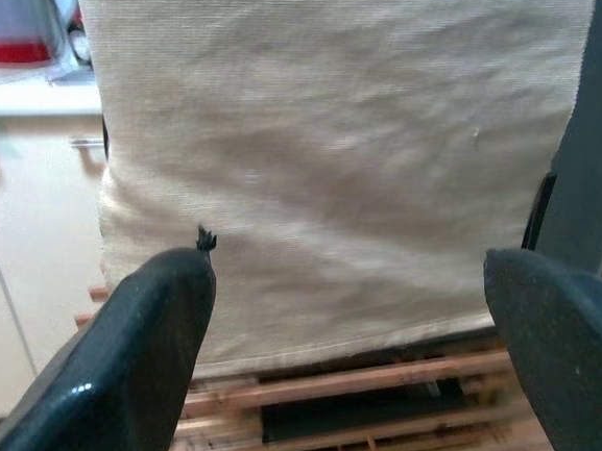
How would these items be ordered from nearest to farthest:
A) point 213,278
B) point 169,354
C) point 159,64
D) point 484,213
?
point 169,354, point 213,278, point 159,64, point 484,213

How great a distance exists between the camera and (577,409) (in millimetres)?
69

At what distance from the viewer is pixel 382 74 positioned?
0.881 ft

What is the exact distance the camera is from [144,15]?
9.71 inches

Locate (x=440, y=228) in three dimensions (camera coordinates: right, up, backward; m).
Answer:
(0.111, -0.002, -0.333)

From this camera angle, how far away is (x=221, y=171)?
28.8cm

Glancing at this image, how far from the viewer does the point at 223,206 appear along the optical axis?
0.299 m

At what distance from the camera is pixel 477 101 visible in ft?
0.937

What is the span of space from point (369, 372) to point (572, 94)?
278 mm

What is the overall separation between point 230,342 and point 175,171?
149mm

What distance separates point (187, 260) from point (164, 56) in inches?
8.17

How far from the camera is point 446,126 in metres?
0.290

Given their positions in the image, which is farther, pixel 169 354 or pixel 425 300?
pixel 425 300

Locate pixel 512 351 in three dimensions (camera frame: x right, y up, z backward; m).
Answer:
(0.046, -0.028, -0.091)

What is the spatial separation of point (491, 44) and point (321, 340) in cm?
25.6

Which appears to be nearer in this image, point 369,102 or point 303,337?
point 369,102

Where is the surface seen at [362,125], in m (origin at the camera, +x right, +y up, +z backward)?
(0.041, 0.067, -0.281)

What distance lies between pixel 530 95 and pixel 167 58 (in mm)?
244

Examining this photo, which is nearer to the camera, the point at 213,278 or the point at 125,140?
the point at 213,278

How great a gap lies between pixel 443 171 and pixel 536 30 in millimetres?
109

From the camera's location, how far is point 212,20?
0.247m

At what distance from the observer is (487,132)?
298 mm

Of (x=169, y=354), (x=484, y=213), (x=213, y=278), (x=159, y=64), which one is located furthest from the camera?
(x=484, y=213)
